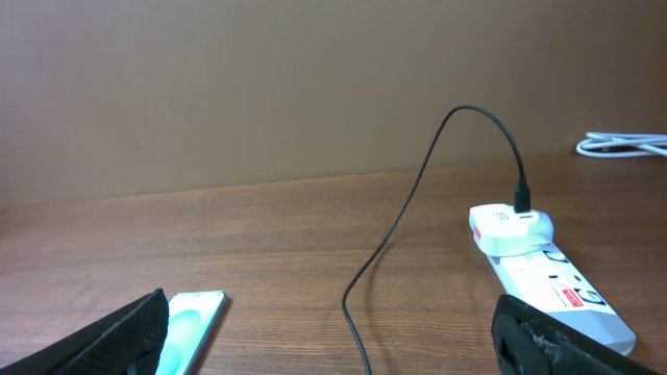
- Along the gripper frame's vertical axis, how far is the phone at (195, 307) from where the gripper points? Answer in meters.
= 0.200 down
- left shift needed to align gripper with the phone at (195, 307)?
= Yes
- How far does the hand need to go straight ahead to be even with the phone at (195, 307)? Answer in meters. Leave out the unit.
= 0.205
